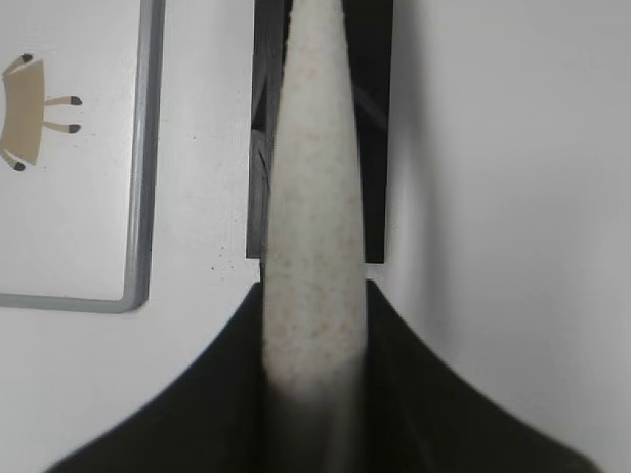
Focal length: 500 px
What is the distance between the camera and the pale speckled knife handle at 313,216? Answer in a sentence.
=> From where the picture was taken, the pale speckled knife handle at 313,216 is about 0.089 metres away.
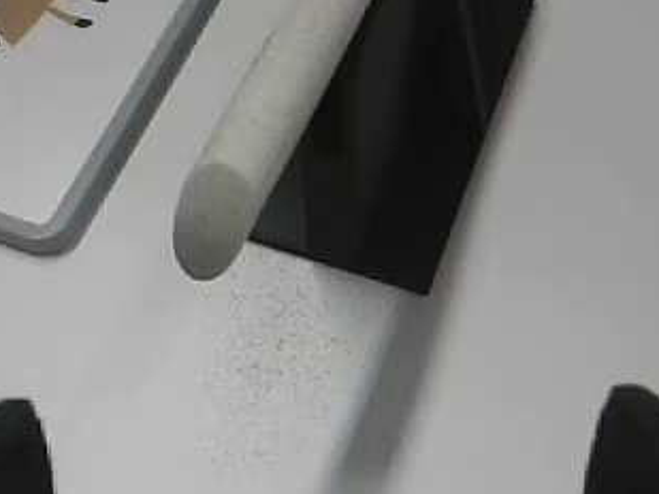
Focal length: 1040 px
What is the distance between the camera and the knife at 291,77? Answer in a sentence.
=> From where the picture was taken, the knife at 291,77 is about 0.258 metres away.
